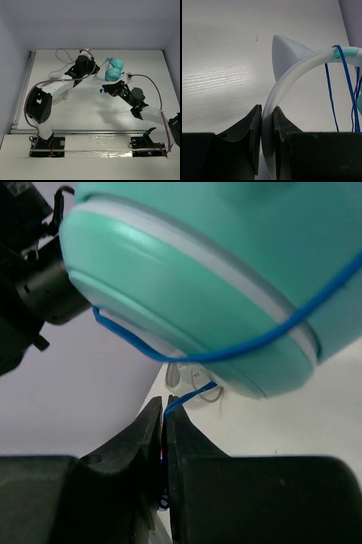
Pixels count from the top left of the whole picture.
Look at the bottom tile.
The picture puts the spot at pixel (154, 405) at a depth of 129 mm.
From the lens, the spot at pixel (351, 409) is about 287 mm away.
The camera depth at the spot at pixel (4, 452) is 686 mm.
